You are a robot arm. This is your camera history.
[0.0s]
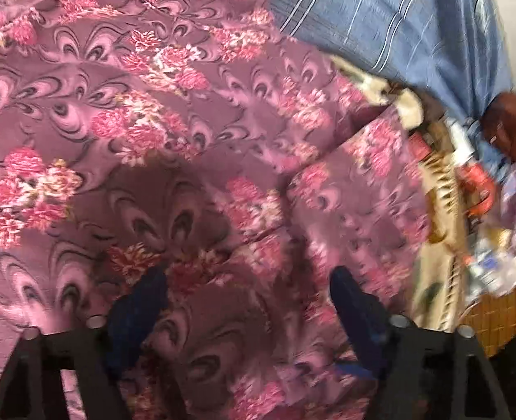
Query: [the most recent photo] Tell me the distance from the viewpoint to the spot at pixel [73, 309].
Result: Roughly 0.090 meters.
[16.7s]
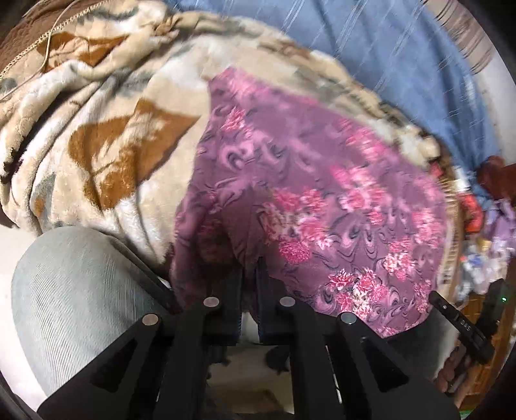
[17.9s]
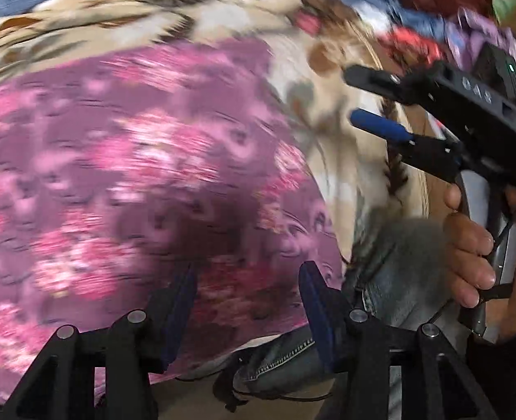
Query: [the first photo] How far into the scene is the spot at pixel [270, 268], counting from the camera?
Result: Roughly 0.168 meters.
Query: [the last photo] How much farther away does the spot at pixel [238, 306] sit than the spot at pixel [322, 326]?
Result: Roughly 0.096 meters.
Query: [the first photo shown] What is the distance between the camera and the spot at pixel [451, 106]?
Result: Roughly 0.430 meters.
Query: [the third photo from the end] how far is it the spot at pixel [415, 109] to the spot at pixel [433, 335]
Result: Roughly 0.441 meters.
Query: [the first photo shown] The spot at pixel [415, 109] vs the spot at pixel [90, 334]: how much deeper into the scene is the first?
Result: Roughly 0.305 meters.
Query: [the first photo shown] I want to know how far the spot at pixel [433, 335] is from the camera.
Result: Roughly 0.064 meters.
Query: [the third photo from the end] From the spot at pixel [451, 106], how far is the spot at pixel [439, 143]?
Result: Roughly 0.158 meters.
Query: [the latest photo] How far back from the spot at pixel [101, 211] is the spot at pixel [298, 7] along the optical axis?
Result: Roughly 0.238 meters.
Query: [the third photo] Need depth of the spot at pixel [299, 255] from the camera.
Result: Roughly 0.206 meters.
